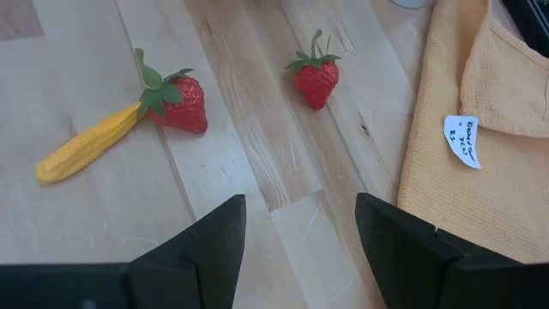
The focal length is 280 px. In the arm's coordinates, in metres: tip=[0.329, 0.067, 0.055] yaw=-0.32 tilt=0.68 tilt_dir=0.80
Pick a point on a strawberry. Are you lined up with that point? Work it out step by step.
Strawberry: at (178, 103)
Where the gripper would land if lowered vertically: (253, 212)
Offset right in the image ≈ -0.051 m
Offset up in the image ≈ 0.055 m
Image right, in the arm's axes = (cos(yaw), sin(yaw)) = (cos(-0.32), sin(-0.32)) = (0.949, -0.315)
Image up, in the arm's axes = (-sin(yaw), cos(yaw)) = (0.315, 0.949)
Move = offset right × image right + offset up × image up = -0.051 × (0.949, -0.315) + 0.055 × (0.315, 0.949) = (-0.031, 0.068) m
New position = tip + move = (0.329, 0.067) + (-0.031, 0.068) = (0.298, 0.135) m
Distance to move = √((-0.031)² + 0.068²) = 0.075 m
Lined up (within 0.02 m)? 0.075 ≥ 0.02, so no
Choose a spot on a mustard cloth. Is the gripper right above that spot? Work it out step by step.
Mustard cloth: at (489, 130)
Where the gripper would land if lowered vertically: (253, 212)
Offset right in the image ≈ 0.225 m
Offset up in the image ≈ 0.080 m
Image right, in the arm's axes = (cos(yaw), sin(yaw)) = (cos(-0.32), sin(-0.32)) = (0.949, -0.315)
Image up, in the arm's axes = (-sin(yaw), cos(yaw)) = (0.315, 0.949)
Move = offset right × image right + offset up × image up = 0.225 × (0.949, -0.315) + 0.080 × (0.315, 0.949) = (0.239, 0.005) m
New position = tip + move = (0.329, 0.067) + (0.239, 0.005) = (0.568, 0.072) m
Distance to move = √(0.239² + 0.005²) = 0.239 m
Lined up (within 0.02 m)? 0.239 ≥ 0.02, so no
